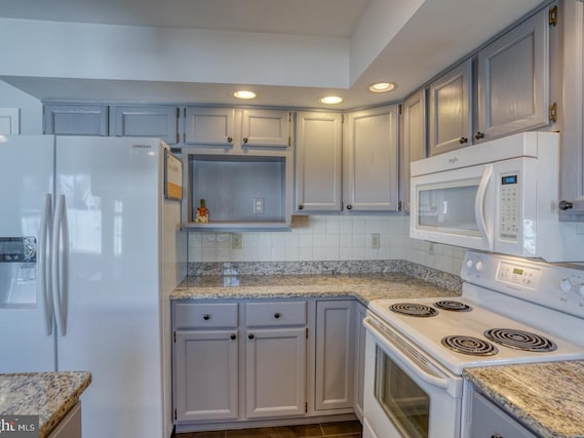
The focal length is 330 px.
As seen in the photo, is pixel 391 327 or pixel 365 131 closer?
pixel 391 327

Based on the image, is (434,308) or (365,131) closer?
(434,308)

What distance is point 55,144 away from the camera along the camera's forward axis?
1745 millimetres

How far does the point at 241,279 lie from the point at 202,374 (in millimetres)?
667

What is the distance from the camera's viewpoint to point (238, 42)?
6.57 feet

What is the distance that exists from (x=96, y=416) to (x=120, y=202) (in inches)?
46.2

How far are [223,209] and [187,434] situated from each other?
1516 millimetres

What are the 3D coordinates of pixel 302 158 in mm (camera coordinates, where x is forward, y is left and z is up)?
(2380, -74, 431)

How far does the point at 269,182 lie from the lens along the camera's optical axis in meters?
2.66

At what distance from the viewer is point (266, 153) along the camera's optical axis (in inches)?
91.5

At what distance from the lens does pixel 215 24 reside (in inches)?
75.7

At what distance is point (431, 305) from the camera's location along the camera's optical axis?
1716 mm

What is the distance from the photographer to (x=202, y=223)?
2306 mm

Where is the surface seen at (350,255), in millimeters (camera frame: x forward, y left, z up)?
(2712, -477, -301)

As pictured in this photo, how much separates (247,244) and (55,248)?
4.10ft

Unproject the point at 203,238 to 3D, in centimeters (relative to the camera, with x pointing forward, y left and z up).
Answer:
(258, 68, -15)

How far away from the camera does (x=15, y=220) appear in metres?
1.73

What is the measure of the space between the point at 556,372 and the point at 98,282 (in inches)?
78.1

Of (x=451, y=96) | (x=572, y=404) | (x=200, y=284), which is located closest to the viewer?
(x=572, y=404)

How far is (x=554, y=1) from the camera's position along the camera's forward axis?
115 cm

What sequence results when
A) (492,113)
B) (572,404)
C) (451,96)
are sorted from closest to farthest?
(572,404), (492,113), (451,96)

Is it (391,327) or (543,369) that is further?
(391,327)

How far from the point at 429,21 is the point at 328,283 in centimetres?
161
